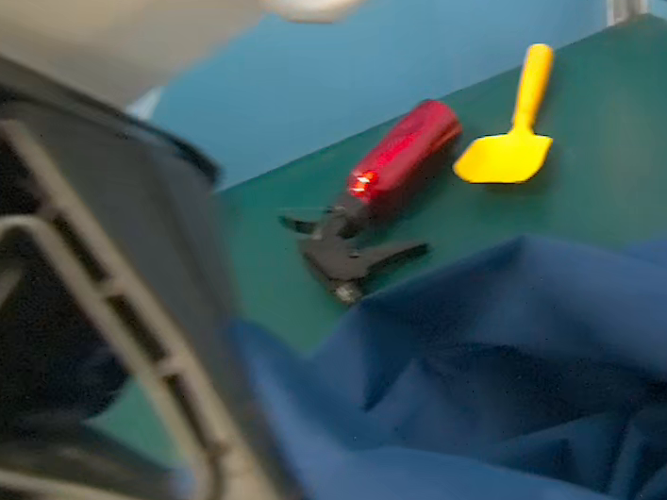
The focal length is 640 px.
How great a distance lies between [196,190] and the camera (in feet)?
0.477

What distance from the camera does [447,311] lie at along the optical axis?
34.7cm

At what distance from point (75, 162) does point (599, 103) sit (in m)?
0.544

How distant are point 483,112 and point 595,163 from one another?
0.516ft

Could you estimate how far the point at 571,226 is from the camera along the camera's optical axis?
457 millimetres

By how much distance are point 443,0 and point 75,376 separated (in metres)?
0.617

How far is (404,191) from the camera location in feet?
1.769

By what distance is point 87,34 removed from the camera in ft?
0.442

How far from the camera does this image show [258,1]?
141 mm

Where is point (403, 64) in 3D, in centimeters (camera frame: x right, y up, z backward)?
(7.7, 18.8, -69.6)

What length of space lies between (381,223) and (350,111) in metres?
0.211

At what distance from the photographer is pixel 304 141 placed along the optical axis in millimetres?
708

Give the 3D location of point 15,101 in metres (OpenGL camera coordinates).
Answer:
(-0.047, 0.023, -0.125)

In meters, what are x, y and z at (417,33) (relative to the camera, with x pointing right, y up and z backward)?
(0.091, 0.219, -0.686)

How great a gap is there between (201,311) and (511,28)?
676 millimetres

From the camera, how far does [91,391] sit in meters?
0.148

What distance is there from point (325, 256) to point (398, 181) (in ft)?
0.291

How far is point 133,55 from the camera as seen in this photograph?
14.0 centimetres
